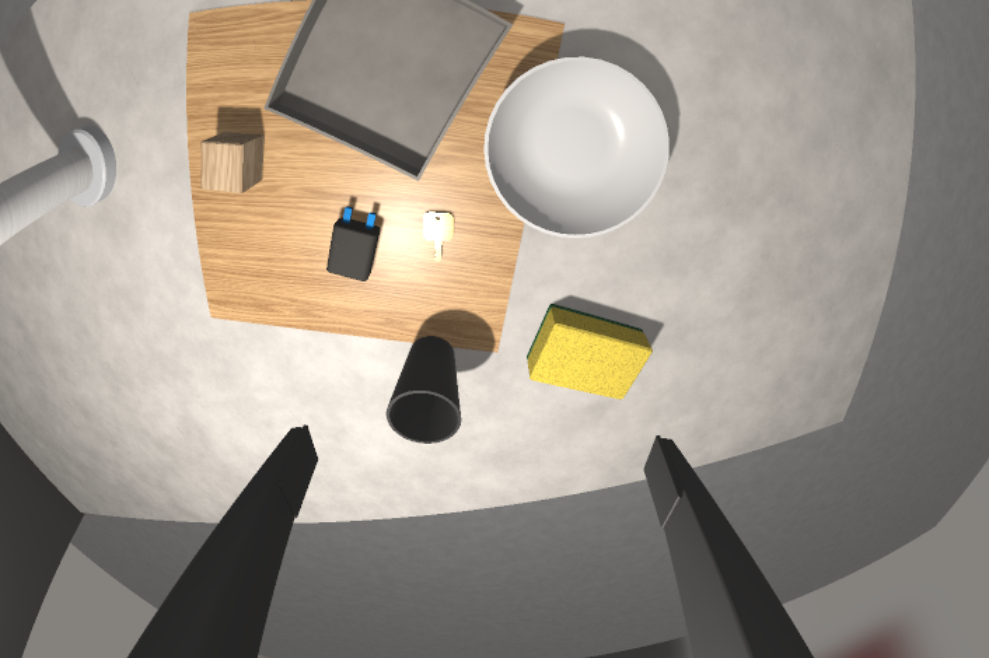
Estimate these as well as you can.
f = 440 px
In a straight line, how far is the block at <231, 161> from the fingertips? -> Around 13 inches, I'd say.
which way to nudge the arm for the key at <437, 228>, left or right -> Hmm, left.
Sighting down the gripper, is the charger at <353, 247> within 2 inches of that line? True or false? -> False
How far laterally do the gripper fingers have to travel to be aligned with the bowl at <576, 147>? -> Best guess: 3 inches right.
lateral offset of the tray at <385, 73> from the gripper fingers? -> It comes to 3 inches left.
